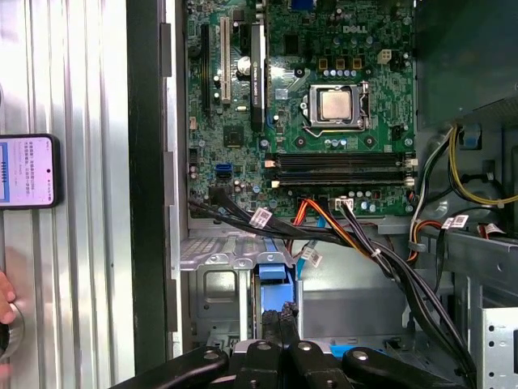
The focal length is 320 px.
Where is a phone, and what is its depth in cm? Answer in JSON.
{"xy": [29, 157], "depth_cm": 33.7}
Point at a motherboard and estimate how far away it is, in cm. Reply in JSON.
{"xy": [301, 93], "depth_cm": 34.2}
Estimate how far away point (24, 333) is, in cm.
35.6
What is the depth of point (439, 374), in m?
0.304
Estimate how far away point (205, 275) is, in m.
0.355
